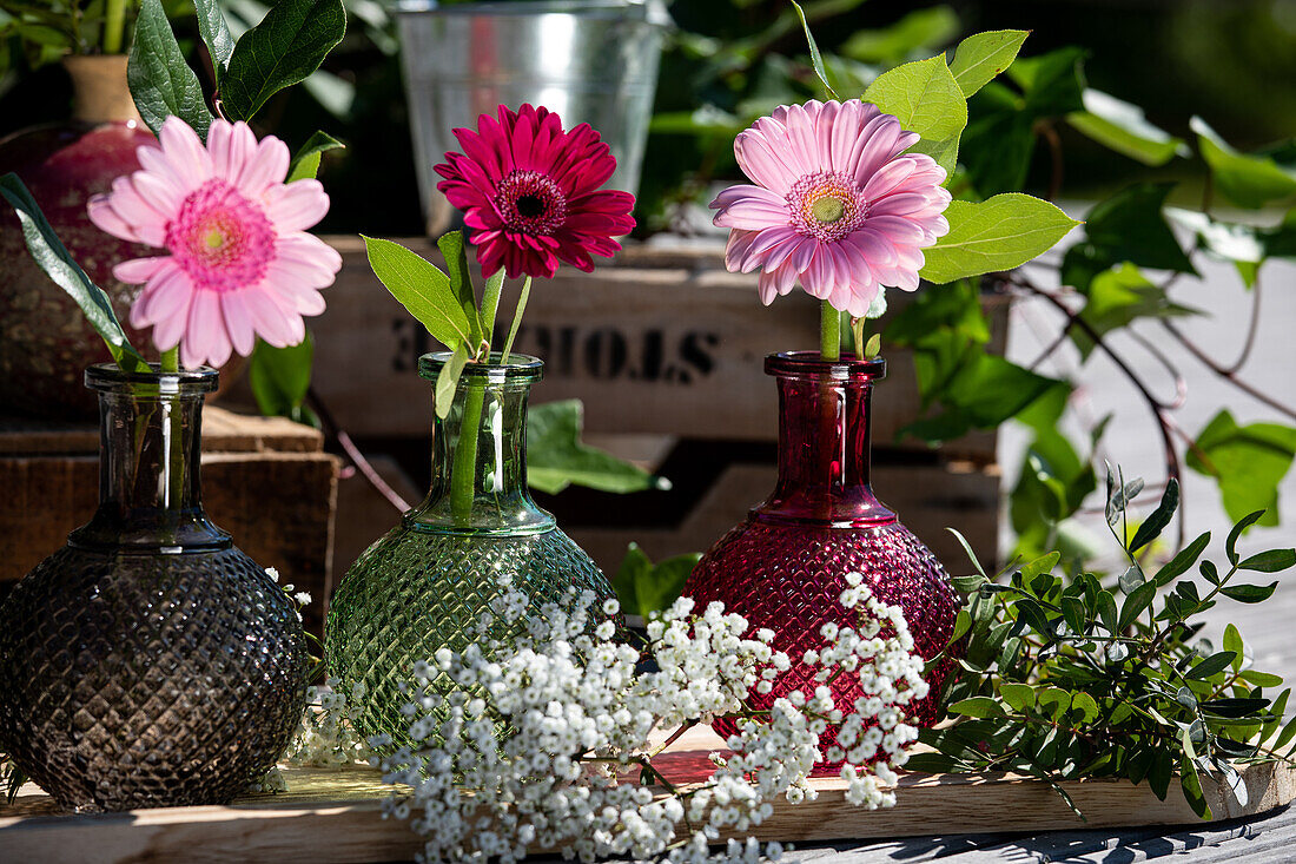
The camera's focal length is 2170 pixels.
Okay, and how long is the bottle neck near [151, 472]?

~2.2 inches.

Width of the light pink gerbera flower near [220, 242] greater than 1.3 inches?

Yes.

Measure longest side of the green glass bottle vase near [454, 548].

~5.7 inches.

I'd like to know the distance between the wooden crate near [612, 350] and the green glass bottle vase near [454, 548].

~16.3 inches.

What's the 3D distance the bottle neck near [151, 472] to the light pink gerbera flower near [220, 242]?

~3.7 inches.

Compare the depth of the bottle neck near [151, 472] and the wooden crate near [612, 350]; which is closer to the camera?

The bottle neck.

